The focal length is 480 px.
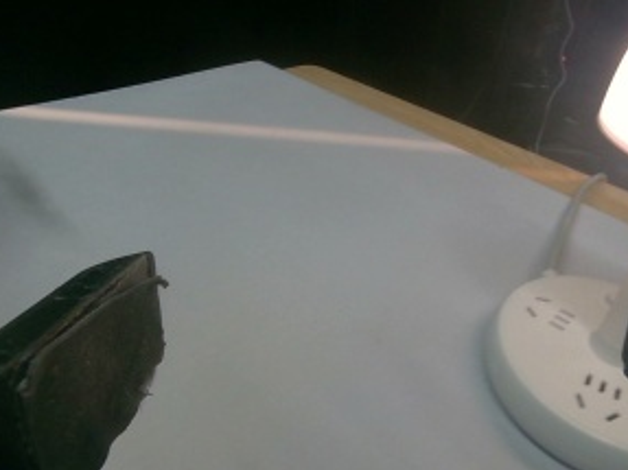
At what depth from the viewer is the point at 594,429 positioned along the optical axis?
19.1 centimetres

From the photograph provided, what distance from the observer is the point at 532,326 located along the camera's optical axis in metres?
0.24

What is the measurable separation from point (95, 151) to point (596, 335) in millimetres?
421

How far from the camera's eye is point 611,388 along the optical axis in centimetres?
20.8

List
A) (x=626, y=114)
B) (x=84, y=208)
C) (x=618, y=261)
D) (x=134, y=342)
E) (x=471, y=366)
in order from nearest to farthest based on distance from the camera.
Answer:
1. (x=134, y=342)
2. (x=626, y=114)
3. (x=471, y=366)
4. (x=618, y=261)
5. (x=84, y=208)

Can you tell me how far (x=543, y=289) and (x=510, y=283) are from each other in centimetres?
4.8

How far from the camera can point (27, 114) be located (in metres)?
0.51

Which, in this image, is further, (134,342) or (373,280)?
(373,280)

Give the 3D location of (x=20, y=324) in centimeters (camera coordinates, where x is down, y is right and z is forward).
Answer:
(1.2, -4.0, 6.7)

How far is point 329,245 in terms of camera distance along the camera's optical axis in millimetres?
339

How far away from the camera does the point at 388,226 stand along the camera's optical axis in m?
0.36

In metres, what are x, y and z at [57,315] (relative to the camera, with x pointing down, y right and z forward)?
(0.011, -0.035, 0.068)

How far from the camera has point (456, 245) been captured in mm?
342

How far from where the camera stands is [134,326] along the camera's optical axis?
0.08 meters

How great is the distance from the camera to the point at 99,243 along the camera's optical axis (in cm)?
33.7

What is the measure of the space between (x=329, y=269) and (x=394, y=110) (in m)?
0.33

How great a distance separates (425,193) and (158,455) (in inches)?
11.08

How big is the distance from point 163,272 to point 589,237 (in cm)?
31.4

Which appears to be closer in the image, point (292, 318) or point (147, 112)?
point (292, 318)

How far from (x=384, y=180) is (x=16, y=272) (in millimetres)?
281

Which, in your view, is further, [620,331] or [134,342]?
[620,331]

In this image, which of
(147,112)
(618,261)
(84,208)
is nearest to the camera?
(618,261)

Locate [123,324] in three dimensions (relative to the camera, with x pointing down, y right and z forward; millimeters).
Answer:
(14, -30, 78)
